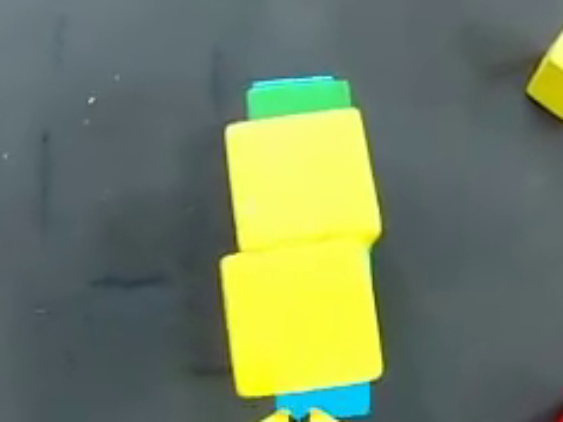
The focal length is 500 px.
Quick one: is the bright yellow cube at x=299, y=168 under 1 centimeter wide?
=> No
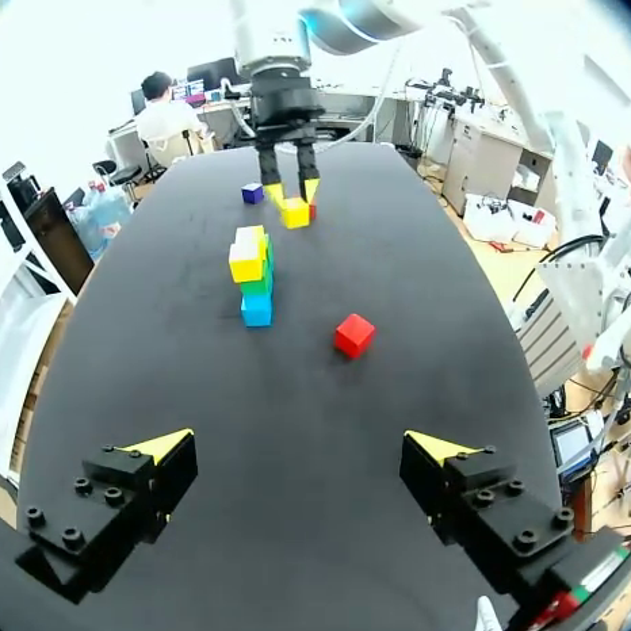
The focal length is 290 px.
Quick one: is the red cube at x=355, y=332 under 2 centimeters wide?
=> No
